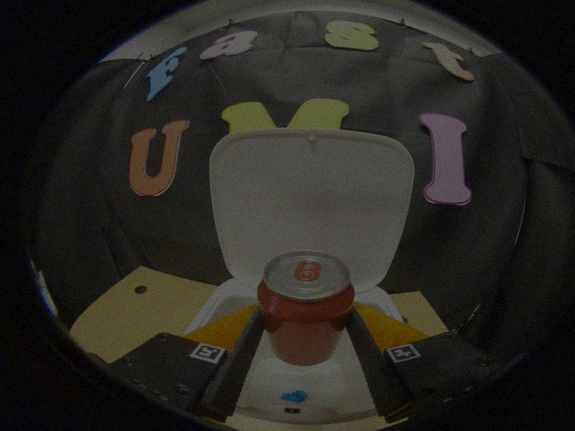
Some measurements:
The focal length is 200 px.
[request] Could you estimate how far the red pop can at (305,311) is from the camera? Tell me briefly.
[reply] Close to 9.5 centimetres.
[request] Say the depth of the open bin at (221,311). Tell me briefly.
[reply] 17.8 centimetres, roughly.
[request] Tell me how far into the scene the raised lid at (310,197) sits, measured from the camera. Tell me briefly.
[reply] Somewhere near 17.3 centimetres.
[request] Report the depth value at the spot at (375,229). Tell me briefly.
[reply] I'd estimate 17.4 centimetres.
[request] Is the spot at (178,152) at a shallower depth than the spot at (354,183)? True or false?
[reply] false
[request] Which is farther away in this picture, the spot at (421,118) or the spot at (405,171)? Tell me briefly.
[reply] The spot at (421,118) lies farther out.
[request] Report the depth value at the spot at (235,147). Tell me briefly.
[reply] 16.1 centimetres from the camera.
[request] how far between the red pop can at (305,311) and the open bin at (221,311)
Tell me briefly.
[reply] Around 13.2 centimetres, point to point.
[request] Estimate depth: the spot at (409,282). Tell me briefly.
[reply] Roughly 50.6 centimetres.
